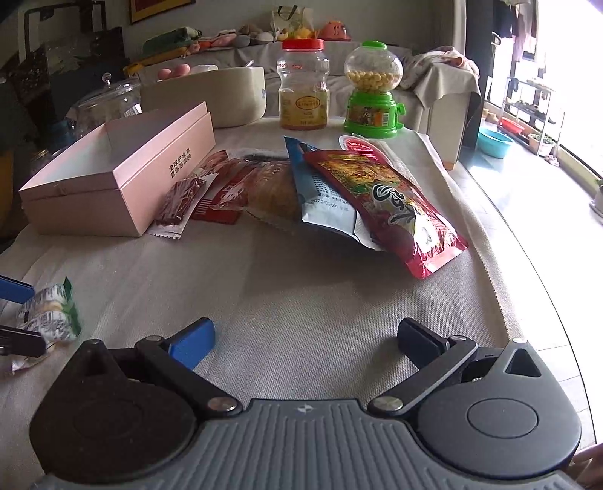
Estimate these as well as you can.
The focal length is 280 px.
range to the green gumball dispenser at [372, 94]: 35.7 centimeters.
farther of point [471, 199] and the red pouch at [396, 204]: Point [471, 199].
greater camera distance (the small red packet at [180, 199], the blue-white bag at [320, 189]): The small red packet.
